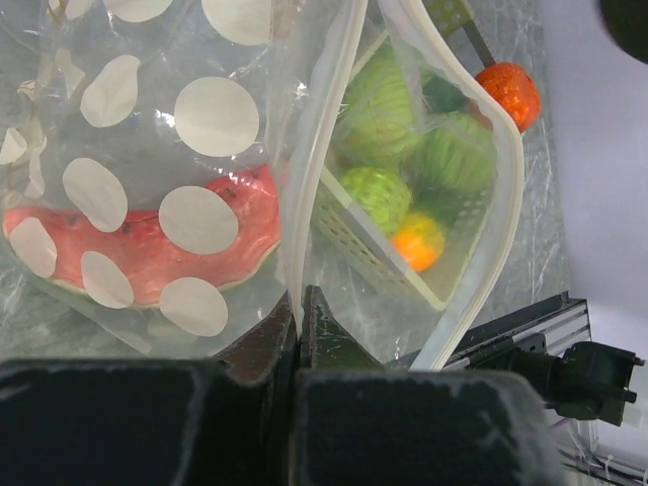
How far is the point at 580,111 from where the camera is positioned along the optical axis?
719 mm

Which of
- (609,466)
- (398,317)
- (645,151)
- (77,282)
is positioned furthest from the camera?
(609,466)

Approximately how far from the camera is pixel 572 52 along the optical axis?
28.37 inches

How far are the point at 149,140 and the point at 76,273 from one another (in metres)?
0.098

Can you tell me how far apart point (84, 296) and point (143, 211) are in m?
0.070

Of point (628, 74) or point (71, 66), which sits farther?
point (628, 74)

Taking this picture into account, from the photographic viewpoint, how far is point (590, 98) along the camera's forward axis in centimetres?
70.4

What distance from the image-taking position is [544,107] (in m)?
0.699

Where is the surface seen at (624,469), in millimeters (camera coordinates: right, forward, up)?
(537, 701, -399)

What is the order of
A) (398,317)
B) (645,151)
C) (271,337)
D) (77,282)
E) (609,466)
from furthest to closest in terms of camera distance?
(609,466)
(645,151)
(398,317)
(77,282)
(271,337)

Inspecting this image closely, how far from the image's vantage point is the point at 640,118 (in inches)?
25.65

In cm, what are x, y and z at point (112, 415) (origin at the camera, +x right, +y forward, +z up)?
(-1.8, 3.4, -1.5)

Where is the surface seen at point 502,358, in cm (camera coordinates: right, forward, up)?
(25.1, 55.0, -15.8)

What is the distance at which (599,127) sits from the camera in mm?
698

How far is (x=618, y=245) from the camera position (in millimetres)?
695

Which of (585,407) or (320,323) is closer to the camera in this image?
(320,323)

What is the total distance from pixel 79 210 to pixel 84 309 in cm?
6.6

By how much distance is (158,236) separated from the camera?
0.247 meters

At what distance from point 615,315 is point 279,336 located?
828 mm

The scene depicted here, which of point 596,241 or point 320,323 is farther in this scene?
point 596,241

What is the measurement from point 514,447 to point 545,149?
78.0 centimetres

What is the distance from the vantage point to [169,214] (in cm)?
24.6

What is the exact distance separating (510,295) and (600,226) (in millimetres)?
277
